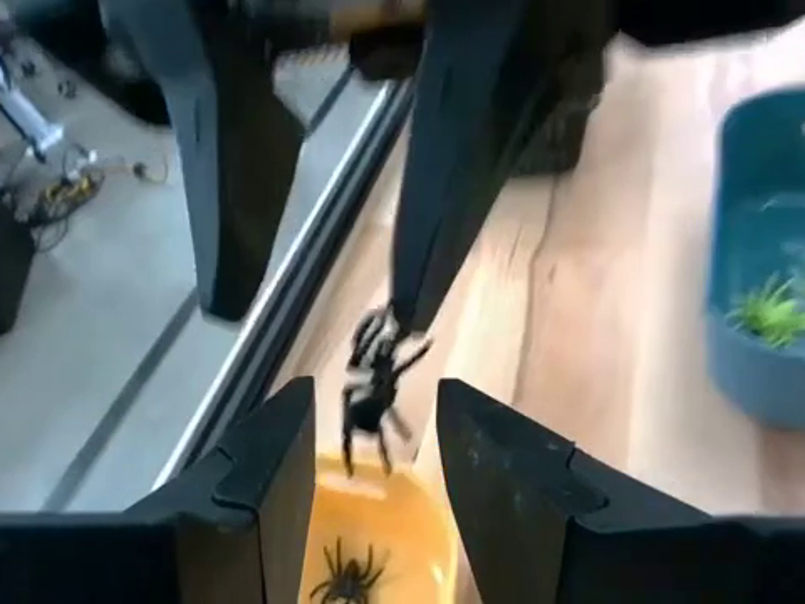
Toward the orange bin at (378, 510): must the teal bin at (787, 170) shift left or right in the frame?
[A] left [B] right
A
Should the robot shift its gripper right or left to close the space between the gripper and the lime green spider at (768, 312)?
[A] right [B] left
A
Which way in the image should the gripper move, vertically, to close in on the orange bin at (378, 510)? Select up or down.
[A] down [B] up
A
What's the vertical direction in the image for the gripper to approach the teal bin at (787, 170)?
[A] down [B] up
B
